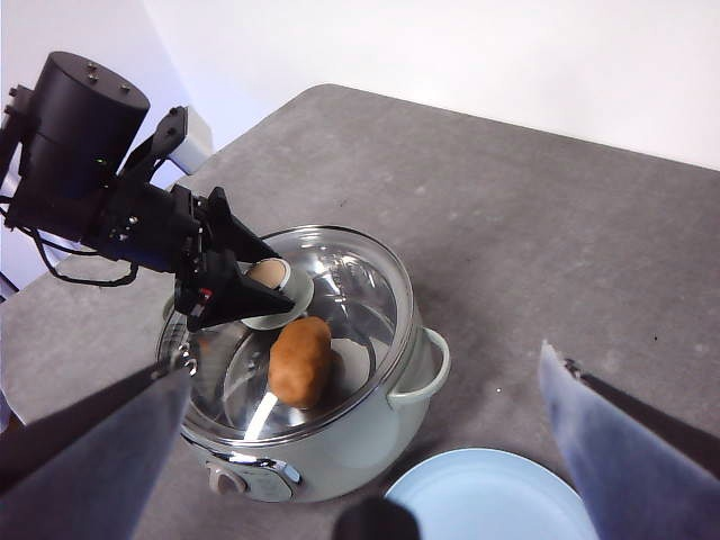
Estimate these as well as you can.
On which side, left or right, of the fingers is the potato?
left
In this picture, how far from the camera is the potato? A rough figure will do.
47 centimeters
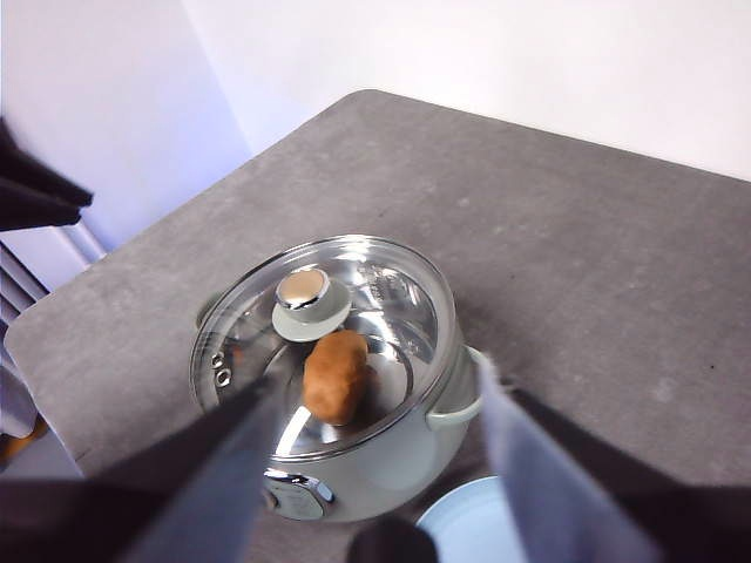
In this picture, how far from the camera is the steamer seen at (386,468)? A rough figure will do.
41 centimeters
